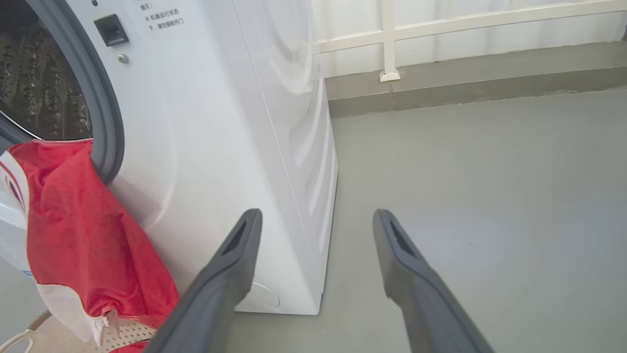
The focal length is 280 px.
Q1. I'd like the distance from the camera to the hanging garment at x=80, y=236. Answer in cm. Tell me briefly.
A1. Depth: 32.6 cm.

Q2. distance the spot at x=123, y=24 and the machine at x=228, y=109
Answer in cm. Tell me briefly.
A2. I get 10.3 cm.

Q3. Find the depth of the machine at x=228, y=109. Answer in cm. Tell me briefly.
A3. It's 22.2 cm away.

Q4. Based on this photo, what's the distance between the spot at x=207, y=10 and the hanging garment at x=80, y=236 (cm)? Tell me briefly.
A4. Just about 31.5 cm.

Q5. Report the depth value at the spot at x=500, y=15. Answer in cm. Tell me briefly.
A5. The depth is 79.6 cm.

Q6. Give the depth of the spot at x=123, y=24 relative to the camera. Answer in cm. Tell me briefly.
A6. Maybe 20.6 cm.

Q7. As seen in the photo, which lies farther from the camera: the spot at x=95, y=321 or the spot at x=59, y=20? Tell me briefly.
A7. My answer is the spot at x=95, y=321.

